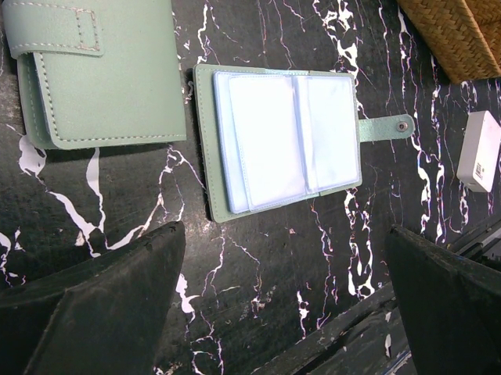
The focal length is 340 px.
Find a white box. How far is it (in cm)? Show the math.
Location: (480, 151)
Opposite edges: (472, 190), (488, 111)
Size in the image = √((488 − 472)² + (190 − 111)²) = 81 px
Actual size ≈ 11.5 cm
Depth = focal length × actual size / size in the image = 340 × 11.5 / 81 = 48.3 cm
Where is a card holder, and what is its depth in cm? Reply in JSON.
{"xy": [284, 141], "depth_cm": 25.6}
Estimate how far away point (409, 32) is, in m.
0.375
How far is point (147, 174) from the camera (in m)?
0.203
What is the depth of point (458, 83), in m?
0.433
